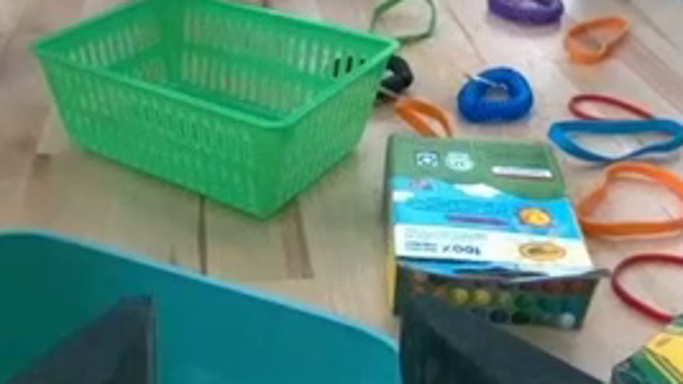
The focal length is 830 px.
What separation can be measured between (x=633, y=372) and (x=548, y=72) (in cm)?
27.8

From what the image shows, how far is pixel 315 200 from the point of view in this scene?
389mm

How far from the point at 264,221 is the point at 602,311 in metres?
0.142

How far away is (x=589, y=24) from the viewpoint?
60.2cm

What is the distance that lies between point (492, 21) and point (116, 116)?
0.326 meters

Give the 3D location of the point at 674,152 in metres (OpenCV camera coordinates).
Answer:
(0.165, -0.020, 0.450)

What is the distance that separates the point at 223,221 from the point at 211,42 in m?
0.131

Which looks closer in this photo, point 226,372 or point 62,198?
point 226,372

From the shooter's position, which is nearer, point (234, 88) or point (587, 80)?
point (234, 88)

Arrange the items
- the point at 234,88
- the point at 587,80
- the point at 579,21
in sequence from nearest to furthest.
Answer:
the point at 234,88
the point at 587,80
the point at 579,21

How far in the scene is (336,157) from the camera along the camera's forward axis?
401 mm

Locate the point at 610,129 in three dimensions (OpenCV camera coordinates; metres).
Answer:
(0.139, -0.033, 0.463)

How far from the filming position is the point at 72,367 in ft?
0.254

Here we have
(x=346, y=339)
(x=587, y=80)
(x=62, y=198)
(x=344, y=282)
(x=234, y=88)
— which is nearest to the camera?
(x=346, y=339)

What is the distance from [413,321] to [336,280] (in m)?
0.236

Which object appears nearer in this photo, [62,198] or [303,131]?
[303,131]

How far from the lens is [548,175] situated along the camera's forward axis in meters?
0.366

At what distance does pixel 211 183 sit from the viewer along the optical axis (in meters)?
0.367

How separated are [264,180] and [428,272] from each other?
8.3 centimetres

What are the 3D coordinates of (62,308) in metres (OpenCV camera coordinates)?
(-0.088, 0.037, 0.253)

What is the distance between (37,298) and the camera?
9.90 inches

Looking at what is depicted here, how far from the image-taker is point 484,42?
57.3cm

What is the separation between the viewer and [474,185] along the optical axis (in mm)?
356
